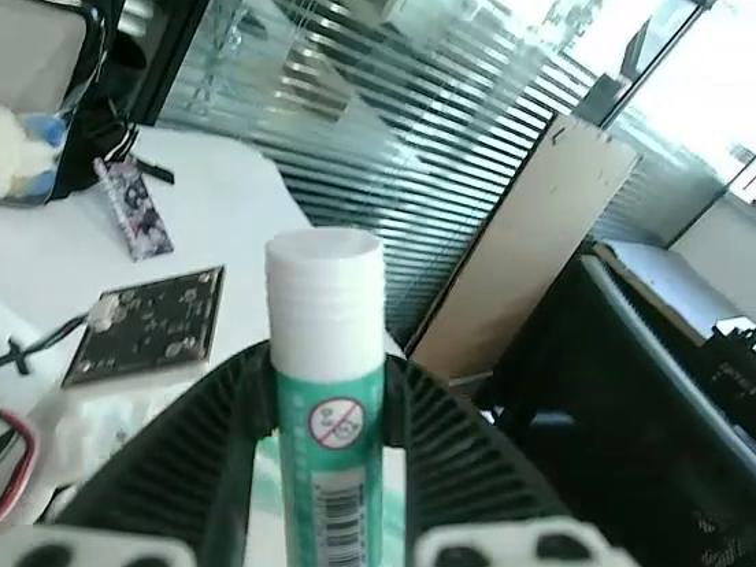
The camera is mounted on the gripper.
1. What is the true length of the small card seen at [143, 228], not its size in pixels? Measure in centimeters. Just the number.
10
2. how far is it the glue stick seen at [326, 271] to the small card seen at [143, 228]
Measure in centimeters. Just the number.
52
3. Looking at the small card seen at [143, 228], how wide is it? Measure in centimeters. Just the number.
4
